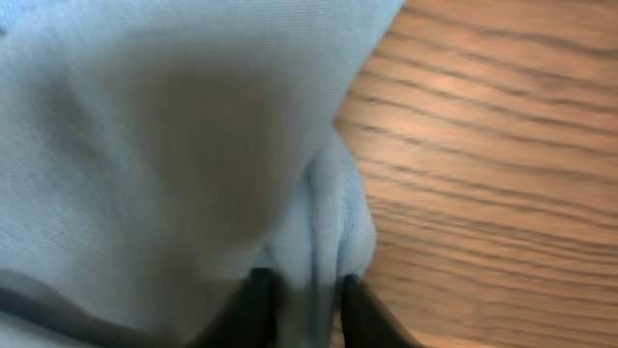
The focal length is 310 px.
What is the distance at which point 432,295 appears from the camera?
10.2cm

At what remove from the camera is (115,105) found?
0.09 metres

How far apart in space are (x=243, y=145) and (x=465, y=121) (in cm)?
6.7

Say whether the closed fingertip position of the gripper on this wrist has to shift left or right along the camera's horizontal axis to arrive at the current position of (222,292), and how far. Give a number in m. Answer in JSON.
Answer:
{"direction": "left", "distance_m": 0.026}

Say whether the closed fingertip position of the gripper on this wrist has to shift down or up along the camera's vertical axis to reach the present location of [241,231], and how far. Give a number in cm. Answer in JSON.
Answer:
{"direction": "up", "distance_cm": 1.7}

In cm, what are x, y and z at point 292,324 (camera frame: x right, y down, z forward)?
(-0.6, 4.6, 9.7)

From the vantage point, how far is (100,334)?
97mm

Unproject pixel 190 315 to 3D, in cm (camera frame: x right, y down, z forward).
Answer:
(-3.7, 4.4, 9.7)

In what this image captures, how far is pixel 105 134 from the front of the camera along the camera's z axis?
0.281 feet

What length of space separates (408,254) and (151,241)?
0.08 metres

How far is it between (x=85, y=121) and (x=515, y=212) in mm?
130

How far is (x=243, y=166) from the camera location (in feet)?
0.29

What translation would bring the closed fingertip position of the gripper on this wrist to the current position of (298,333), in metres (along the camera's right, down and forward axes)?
(-0.003, 0.016, 0.003)

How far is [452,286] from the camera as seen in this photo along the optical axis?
0.10m

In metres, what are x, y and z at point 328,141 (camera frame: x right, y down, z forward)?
(0.005, -0.010, 0.091)

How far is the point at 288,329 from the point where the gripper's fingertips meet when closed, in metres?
0.02

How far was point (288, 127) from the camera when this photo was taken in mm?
88

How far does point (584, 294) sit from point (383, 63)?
100mm

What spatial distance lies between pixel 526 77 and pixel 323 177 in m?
0.07

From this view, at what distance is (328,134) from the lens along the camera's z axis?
0.09m

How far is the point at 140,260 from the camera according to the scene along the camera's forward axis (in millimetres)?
92

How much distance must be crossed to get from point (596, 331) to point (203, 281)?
129mm

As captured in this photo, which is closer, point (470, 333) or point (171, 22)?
point (171, 22)
